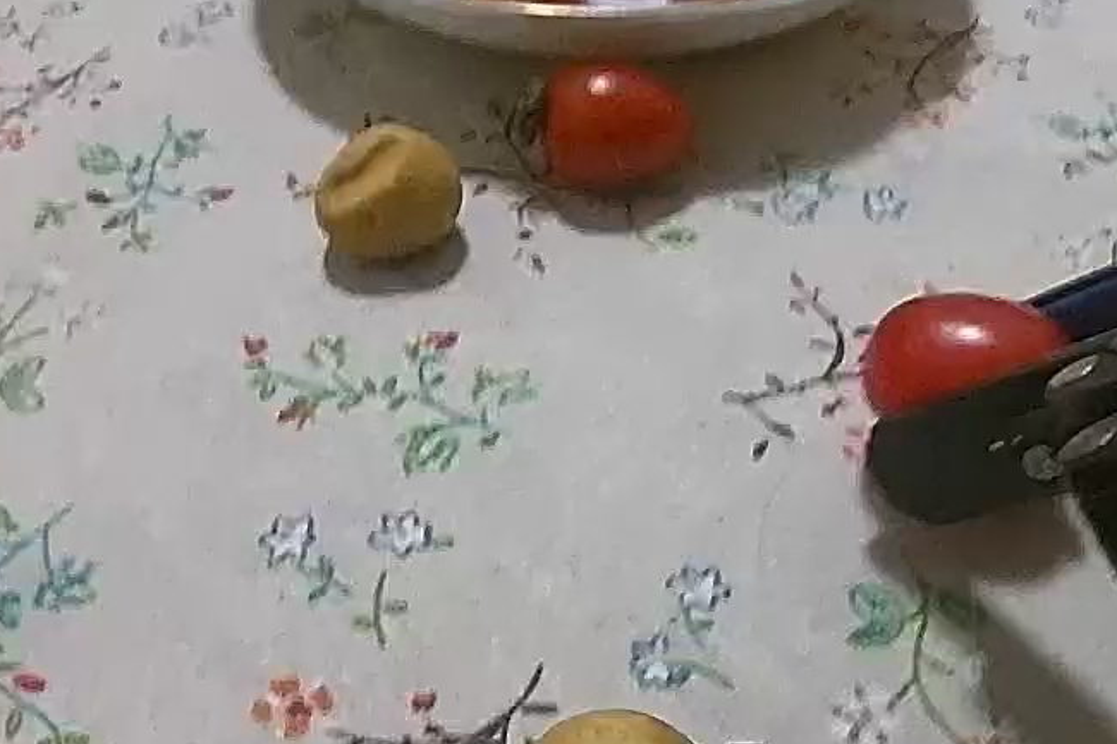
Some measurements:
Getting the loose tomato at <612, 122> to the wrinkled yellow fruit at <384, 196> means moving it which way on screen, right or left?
Left
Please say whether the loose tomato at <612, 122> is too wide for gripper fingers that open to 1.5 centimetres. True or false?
True
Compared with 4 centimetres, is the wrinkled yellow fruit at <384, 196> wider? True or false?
False
